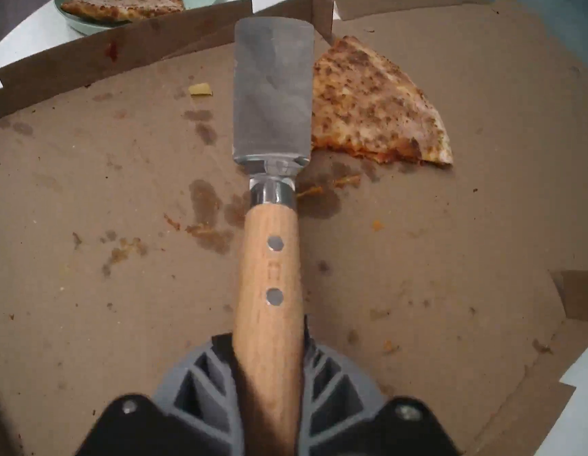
**Need to know the nearer one: point column 78, row 353 or point column 544, row 406.
A: point column 78, row 353 B: point column 544, row 406**
A: point column 78, row 353

**Does the spatula located at column 269, row 119 or point column 463, row 189 sit farther from the camera?
A: the spatula located at column 269, row 119 B: point column 463, row 189**
B: point column 463, row 189

**Need to know if point column 268, row 149 is further from the camera than point column 55, row 268.
A: Yes B: No**
B: No

**Please tell me the depth of point column 59, row 245 as seen from the camera.
A: 203 millimetres B: 138 millimetres**
A: 203 millimetres

